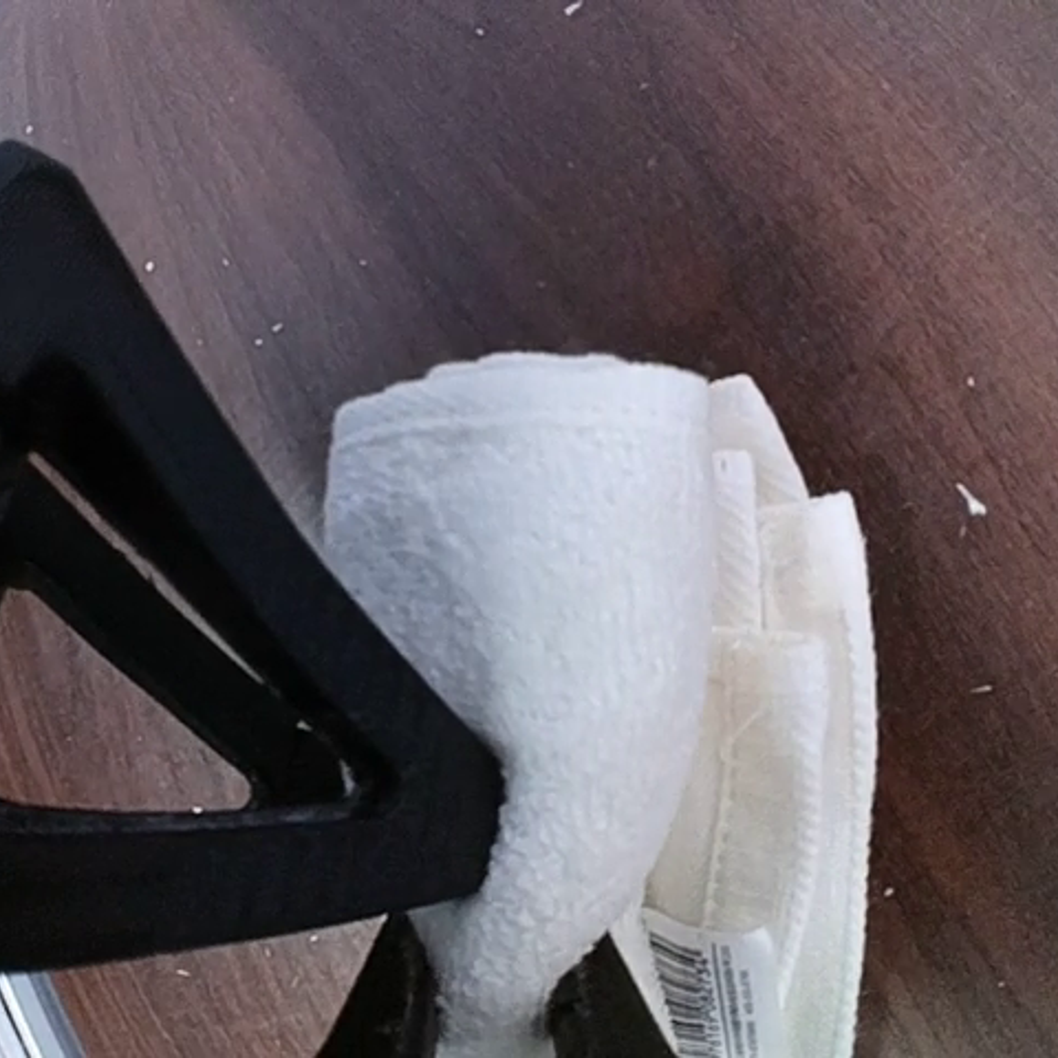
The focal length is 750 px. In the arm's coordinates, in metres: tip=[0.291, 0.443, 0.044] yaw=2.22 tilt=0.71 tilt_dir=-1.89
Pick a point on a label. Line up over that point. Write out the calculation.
Label: at (706, 981)
Going straight down, the gripper lands at: (570, 867)
Error right in the image ≈ 0.026 m
Error up in the image ≈ -0.014 m
Image right, in the arm's axes = (cos(yaw), sin(yaw)) = (cos(2.22), sin(2.22)) = (-0.605, 0.797)
Image up, in the arm's axes = (-sin(yaw), cos(yaw)) = (-0.797, -0.605)
Move = error right × image right + error up × image up = 0.026 × (-0.605, 0.797) + (-0.014) × (-0.797, -0.605) = (-0.005, 0.029) m
Goal = tip + move = (0.291, 0.443) + (-0.005, 0.029) = (0.286, 0.472) m
Distance to move = √((-0.005)² + 0.029²) = 0.029 m
Lined up already (within 0.02 m)? 0.029 ≥ 0.02, so no
